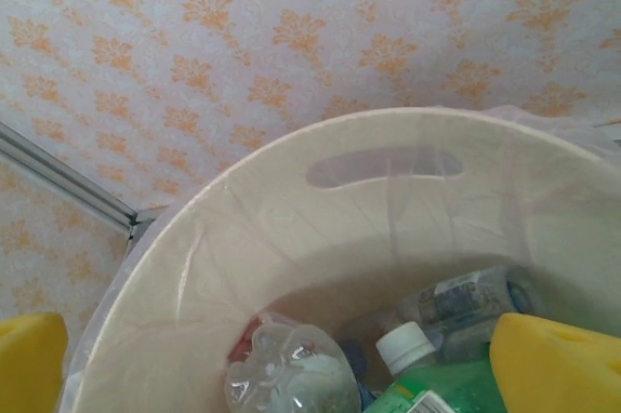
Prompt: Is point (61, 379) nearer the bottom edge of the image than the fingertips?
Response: Yes

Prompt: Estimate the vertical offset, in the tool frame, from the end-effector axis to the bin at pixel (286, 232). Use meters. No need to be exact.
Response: 0.08 meters down

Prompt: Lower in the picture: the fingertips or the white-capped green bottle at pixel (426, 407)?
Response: The white-capped green bottle at pixel (426, 407)

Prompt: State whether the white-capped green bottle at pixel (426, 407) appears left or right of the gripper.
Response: Right

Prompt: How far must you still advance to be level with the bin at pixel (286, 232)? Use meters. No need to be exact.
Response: 0.16 meters

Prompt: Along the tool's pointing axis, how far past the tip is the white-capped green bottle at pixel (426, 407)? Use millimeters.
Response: 42 millimeters

